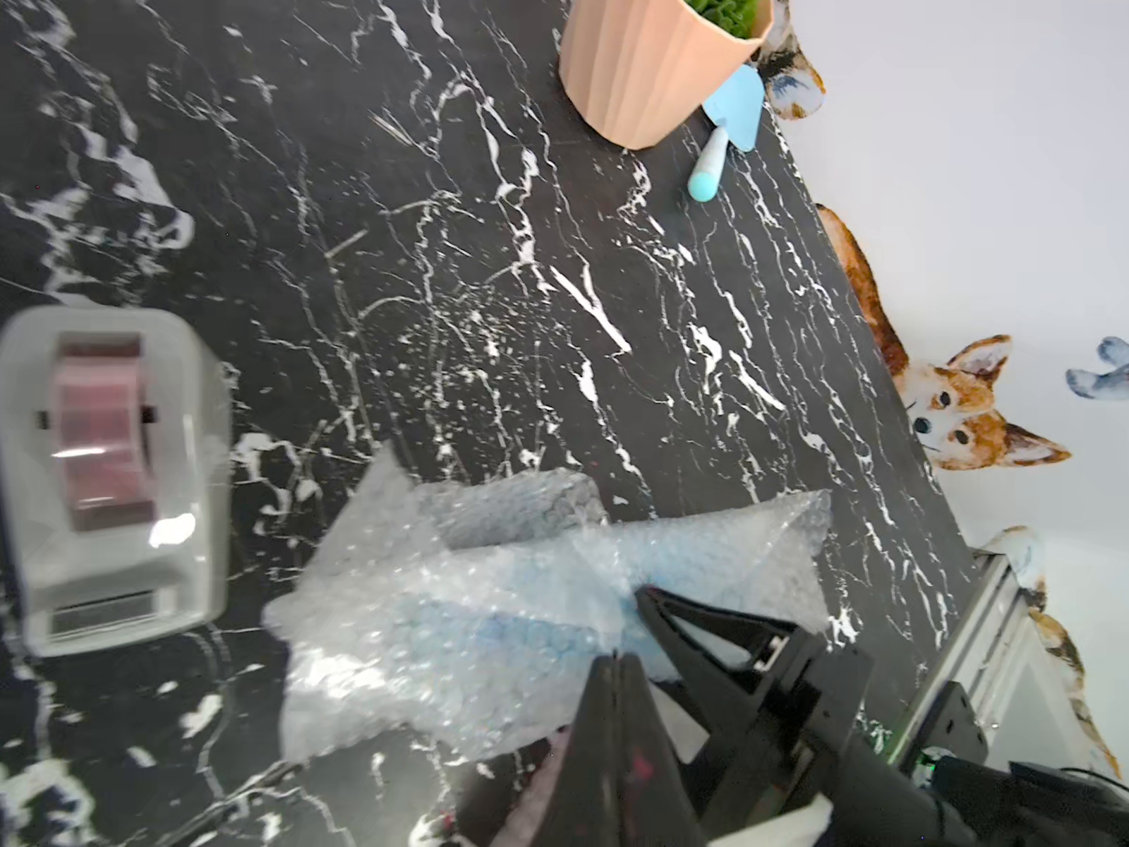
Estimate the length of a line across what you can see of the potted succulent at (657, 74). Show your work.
True size: about 13.5 cm
Edges: (559, 74), (730, 74)
Size in pixels = 730 - 559 = 171 px
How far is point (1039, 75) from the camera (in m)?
0.44
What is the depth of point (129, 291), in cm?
21.7
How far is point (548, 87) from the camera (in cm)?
38.2
